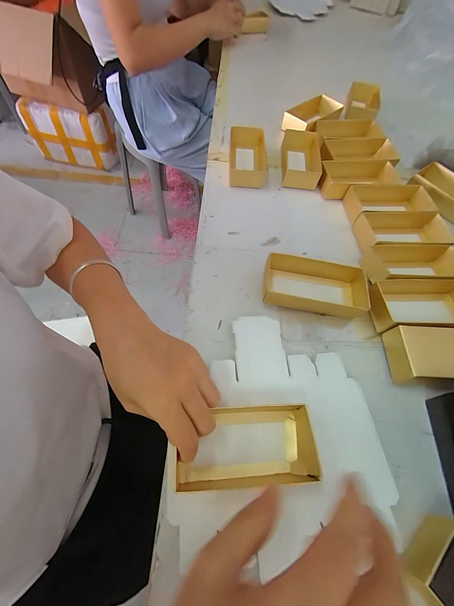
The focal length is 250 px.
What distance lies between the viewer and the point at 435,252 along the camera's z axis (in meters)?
0.36

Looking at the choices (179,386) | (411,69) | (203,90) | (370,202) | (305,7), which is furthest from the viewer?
(305,7)

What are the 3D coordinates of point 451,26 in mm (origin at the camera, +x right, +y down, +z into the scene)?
(544, -673, 628)

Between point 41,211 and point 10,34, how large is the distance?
56.95 inches

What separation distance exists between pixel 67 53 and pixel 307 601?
167.3 cm

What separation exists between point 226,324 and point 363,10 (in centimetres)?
125.7

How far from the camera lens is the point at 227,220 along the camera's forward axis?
37.5 cm

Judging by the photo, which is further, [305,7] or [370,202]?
[305,7]

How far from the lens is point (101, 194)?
1371 mm

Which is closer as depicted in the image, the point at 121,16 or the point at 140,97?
the point at 121,16

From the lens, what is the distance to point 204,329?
296 mm

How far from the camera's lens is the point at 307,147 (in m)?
0.46

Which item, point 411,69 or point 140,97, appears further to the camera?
point 140,97

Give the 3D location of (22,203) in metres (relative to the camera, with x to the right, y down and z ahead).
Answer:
(-0.191, -0.092, 0.227)

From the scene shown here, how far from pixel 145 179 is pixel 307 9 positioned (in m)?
1.01

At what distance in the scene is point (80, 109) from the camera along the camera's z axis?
1.21m

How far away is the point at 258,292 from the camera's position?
324mm

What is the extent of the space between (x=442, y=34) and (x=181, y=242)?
1.03 meters

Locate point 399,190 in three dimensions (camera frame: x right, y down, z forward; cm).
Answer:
(27.0, -17.7, 40.7)

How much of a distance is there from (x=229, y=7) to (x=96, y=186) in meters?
1.07

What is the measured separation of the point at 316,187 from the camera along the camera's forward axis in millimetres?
416

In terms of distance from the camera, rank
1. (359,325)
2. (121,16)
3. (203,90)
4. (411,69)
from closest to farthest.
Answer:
1. (359,325)
2. (121,16)
3. (411,69)
4. (203,90)

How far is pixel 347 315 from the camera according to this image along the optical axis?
0.30m
